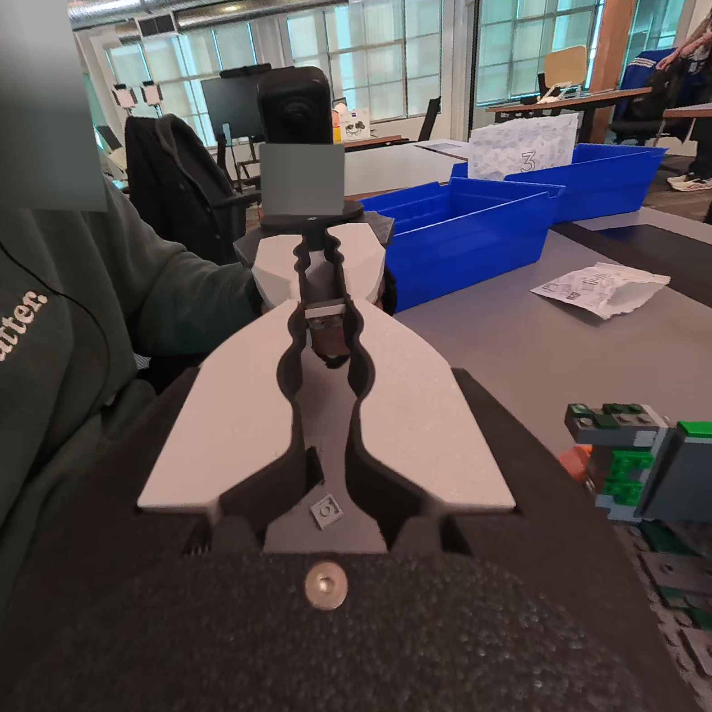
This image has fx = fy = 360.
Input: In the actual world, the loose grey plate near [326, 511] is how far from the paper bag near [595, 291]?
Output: ~368 mm
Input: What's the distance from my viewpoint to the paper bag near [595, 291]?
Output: ~412 mm
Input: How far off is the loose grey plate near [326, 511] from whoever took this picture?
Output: ~241 mm
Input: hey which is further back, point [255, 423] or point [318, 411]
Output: Point [318, 411]
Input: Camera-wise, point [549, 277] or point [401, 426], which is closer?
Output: Point [401, 426]
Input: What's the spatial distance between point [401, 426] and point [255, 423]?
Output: ~31 mm
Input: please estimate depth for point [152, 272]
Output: ~359 mm
